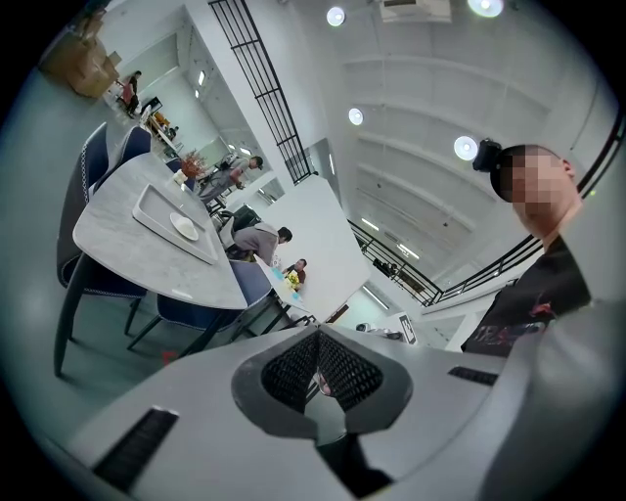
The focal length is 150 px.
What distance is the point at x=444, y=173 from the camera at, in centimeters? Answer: Approx. 310.4 centimeters.
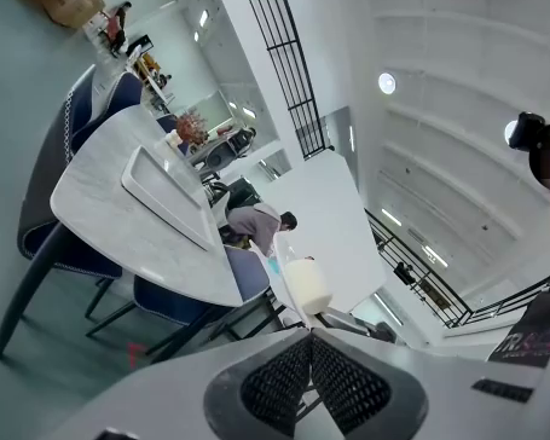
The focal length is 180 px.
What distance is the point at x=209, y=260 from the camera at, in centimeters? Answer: Approx. 63.8 centimeters.
